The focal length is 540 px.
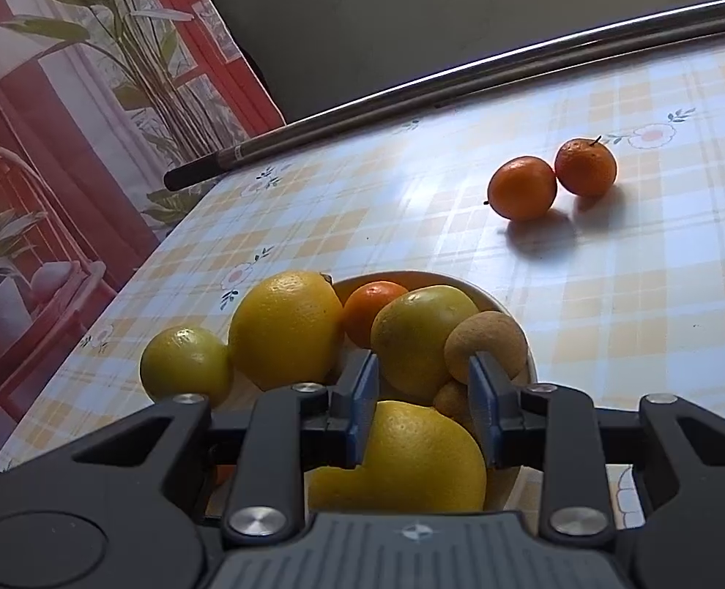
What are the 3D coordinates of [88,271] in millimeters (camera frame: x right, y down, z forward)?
(-468, -27, 852)

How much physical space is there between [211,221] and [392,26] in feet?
3.823

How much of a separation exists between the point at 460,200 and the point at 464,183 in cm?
2.3

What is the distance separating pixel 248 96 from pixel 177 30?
8.18 inches

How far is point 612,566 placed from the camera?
47 millimetres

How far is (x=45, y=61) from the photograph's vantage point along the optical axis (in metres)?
0.752

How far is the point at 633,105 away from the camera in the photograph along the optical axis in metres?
0.329

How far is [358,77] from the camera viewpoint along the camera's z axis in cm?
162.7

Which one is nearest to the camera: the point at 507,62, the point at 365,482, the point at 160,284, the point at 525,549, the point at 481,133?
the point at 525,549

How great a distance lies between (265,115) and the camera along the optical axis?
1087 millimetres

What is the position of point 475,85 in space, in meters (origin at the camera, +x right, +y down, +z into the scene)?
(0.103, -0.193, 0.473)

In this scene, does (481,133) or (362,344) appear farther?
(481,133)

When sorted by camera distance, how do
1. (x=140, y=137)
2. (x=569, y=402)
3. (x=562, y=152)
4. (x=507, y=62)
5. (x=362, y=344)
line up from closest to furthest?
(x=569, y=402)
(x=362, y=344)
(x=562, y=152)
(x=507, y=62)
(x=140, y=137)

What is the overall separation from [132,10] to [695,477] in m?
1.076

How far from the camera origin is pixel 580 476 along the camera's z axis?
0.067 m

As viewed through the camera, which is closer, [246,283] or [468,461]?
[468,461]

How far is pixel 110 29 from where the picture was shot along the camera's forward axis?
830 mm

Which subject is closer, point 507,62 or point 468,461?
point 468,461

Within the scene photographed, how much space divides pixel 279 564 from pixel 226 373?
21.5 centimetres

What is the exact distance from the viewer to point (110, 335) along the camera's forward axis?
0.475 meters

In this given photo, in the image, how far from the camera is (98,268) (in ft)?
2.837

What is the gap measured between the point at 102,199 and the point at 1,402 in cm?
38.8

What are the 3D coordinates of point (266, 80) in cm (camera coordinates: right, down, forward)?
(-34.0, -72.3, 176.0)
